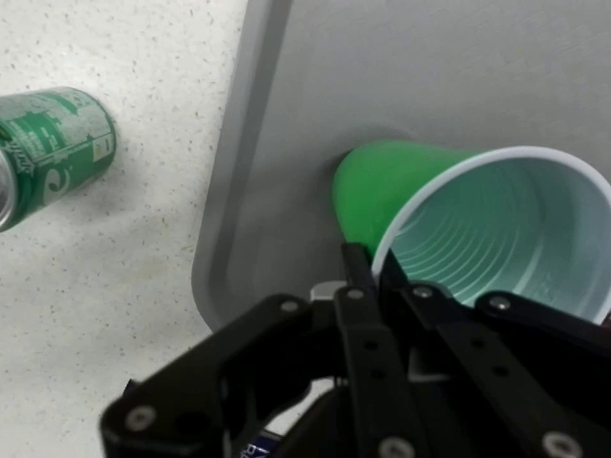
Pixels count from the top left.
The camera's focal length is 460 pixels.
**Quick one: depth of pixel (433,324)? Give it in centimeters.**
11.2 cm

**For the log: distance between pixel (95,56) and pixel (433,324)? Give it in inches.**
9.7 in

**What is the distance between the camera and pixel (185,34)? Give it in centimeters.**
25.5 cm

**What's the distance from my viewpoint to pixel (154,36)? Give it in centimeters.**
25.7 cm

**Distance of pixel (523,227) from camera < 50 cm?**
yep

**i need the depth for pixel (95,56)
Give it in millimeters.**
263 mm

